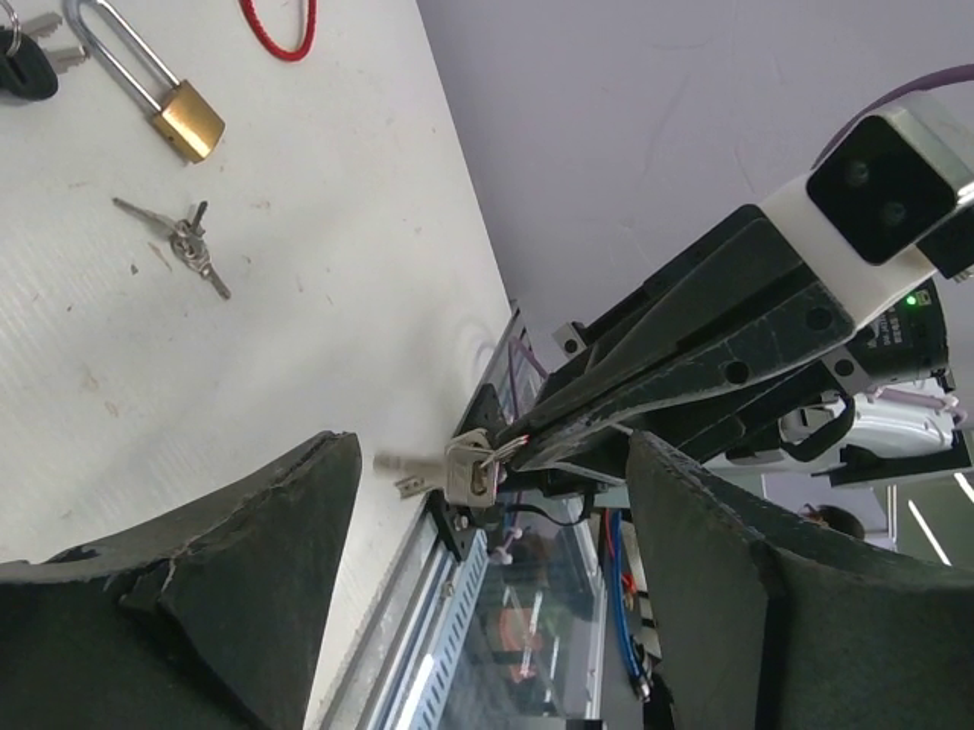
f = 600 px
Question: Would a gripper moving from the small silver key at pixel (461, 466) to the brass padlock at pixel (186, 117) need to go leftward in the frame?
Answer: yes

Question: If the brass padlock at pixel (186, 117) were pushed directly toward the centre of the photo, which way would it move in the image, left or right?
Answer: right

